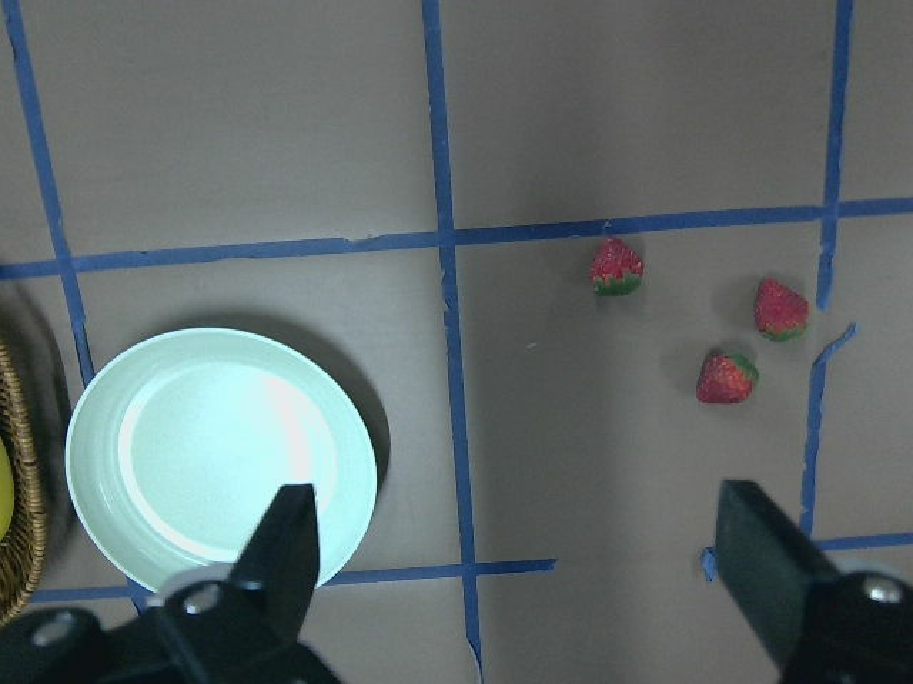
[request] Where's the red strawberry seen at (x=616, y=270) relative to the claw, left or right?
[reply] right
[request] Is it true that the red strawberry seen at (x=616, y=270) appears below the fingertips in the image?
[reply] no
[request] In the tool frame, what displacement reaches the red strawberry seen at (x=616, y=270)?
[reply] right 70 mm, up 31 mm and forward 243 mm
